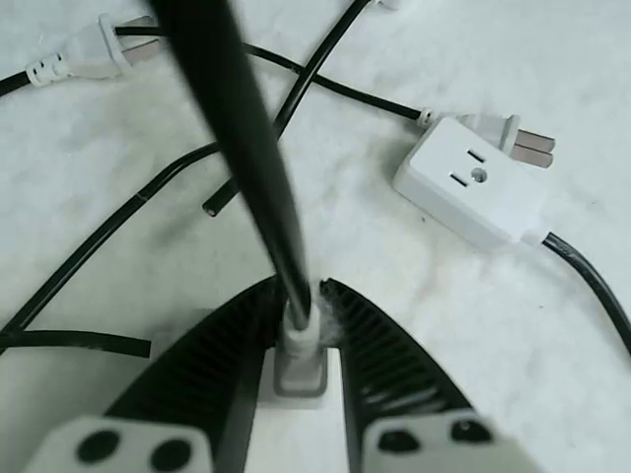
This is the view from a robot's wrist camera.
Tell me the distance from the camera to the white plastic black-corded plug at (301,371). I need it in millimetres. -> 122 mm
Distance of point (404,63) from the lens in millimetres? -> 170 mm
what is distance of point (57,98) to the camera
I need it in millimetres. -> 160 mm
how far away is point (404,63) from the white plastic black-corded plug at (301,371)
I need it in millimetres. -> 119 mm
Which has the larger distance to the camera, point (393,451) or point (393,334)? -> Point (393,334)
From the camera's point of view, is point (193,447) or point (106,311) farther away? -> Point (106,311)
How far back from the lens is point (267,432) in millimetres? -> 137 mm
